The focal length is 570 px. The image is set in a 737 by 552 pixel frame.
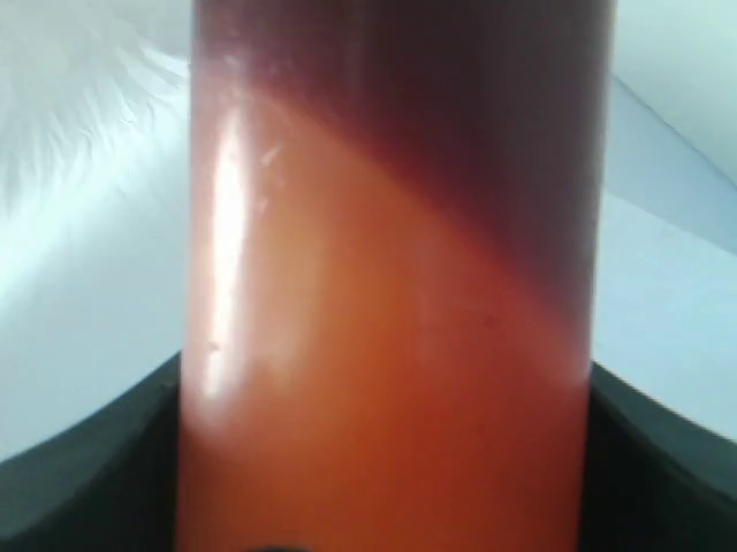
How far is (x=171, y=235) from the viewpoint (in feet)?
1.075

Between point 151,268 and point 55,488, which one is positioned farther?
point 151,268

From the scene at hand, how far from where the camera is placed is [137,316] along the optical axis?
32.0cm

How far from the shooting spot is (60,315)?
31.9 cm

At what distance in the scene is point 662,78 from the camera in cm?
39.2

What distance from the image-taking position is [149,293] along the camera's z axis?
1.055 ft

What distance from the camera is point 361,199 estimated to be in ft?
0.241

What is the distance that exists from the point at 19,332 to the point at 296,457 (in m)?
0.303

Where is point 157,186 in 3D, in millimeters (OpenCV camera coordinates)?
(-122, -37, 331)

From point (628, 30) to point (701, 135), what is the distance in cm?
9.4

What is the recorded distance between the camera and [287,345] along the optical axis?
0.077 m

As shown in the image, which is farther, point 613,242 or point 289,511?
point 613,242

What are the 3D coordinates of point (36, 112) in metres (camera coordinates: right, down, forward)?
(-0.199, -0.083, 0.345)

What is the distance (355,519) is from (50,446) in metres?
0.044

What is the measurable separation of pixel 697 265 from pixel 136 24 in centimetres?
38.6

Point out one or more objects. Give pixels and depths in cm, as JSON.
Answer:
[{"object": "bottle", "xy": [390, 321], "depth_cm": 7.4}]

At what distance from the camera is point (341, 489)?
0.077 m
